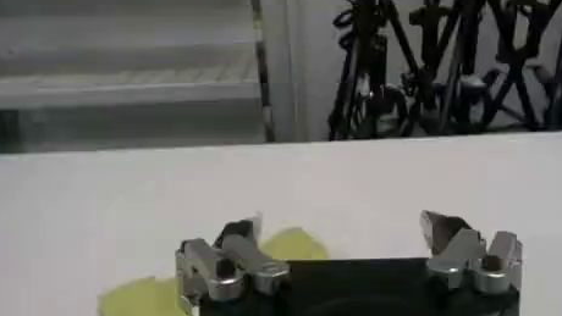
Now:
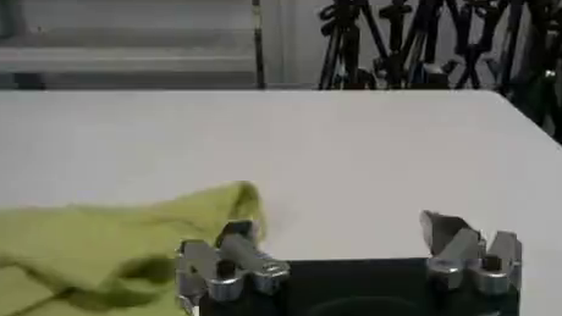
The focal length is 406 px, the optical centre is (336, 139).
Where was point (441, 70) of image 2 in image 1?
[482, 82]
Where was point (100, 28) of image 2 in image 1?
[79, 48]
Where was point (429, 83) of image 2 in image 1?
[467, 98]
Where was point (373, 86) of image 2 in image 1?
[402, 105]
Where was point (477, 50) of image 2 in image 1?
[522, 56]
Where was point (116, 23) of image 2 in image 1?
[97, 41]
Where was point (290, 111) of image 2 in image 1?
[312, 183]
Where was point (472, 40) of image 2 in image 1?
[517, 45]
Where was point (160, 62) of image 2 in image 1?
[142, 90]
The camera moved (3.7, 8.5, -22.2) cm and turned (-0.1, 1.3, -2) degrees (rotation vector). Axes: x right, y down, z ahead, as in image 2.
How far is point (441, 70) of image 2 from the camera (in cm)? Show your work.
Match in image 1: (482, 82)
Lens distortion: small
With the camera's turn undone = (482, 82) rotated by (0.1, -1.3, 2) degrees = (474, 87)
Parallax in x = 474 - 441 = 33 px
Pixels from centre = 474 - 336 = 138 px
Depth = (focal length · move right - pixels from centre · move ahead) / parallax = (406 · 3.7 - 138 · (-22.2)) / 33 = (1502.2 - (-3063.6)) / 33 = 4565.8 / 33 = 138.4 cm
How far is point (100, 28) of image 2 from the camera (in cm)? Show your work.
Match in image 1: (79, 48)
Lens distortion: small
With the camera's turn undone = (79, 48) rotated by (0.1, -1.3, 2) degrees = (69, 37)
Parallax in x = 69 - 100 = -31 px
Pixels from centre = 69 - 336 = -267 px
Depth = (focal length · move right - pixels from centre · move ahead) / parallax = (406 · 3.7 - (-267) · (-22.2)) / (-31) = (1502.2 - 5927.4) / (-31) = -4425.2 / (-31) = 142.7 cm
